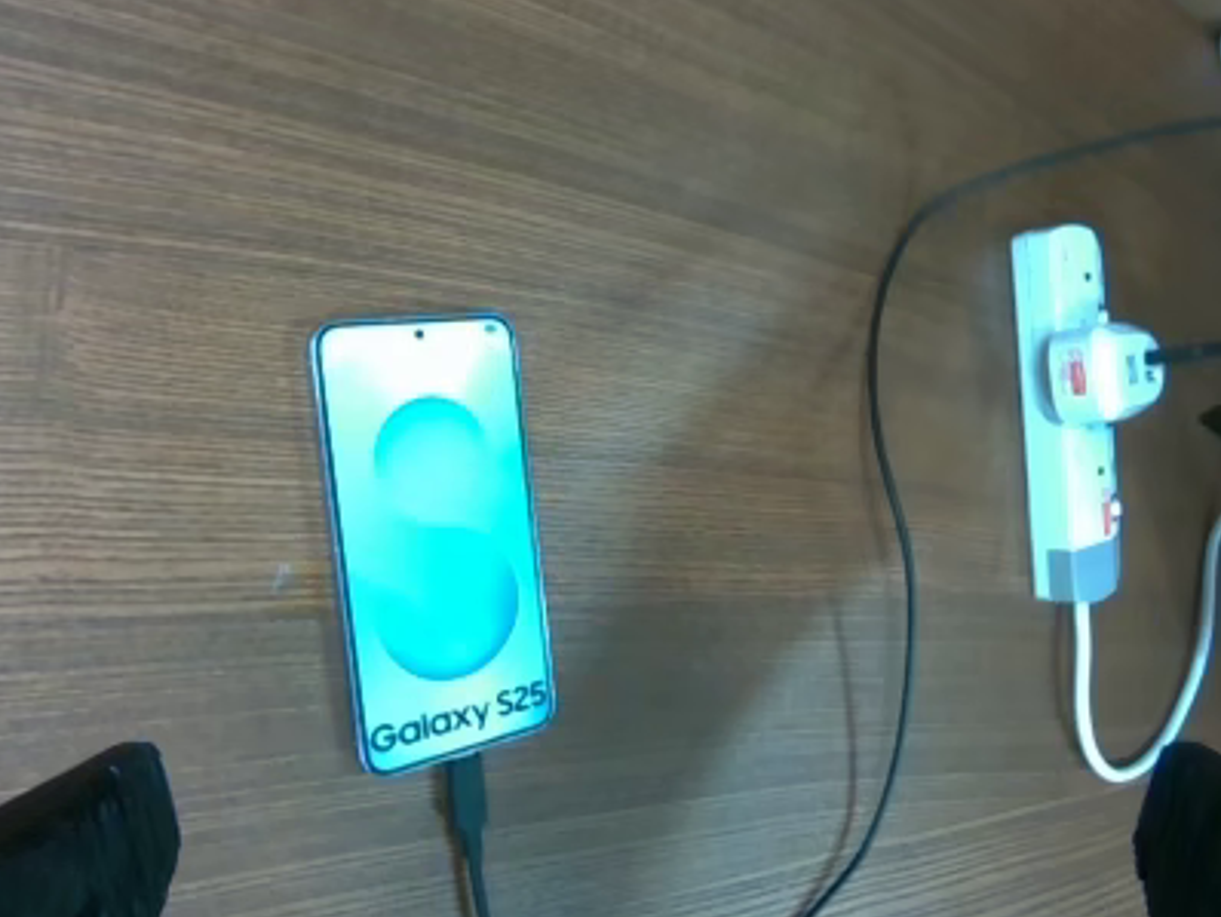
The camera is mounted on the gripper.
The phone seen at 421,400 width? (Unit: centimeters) 6.8
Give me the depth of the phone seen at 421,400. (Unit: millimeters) 329
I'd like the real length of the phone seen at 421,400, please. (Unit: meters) 0.146
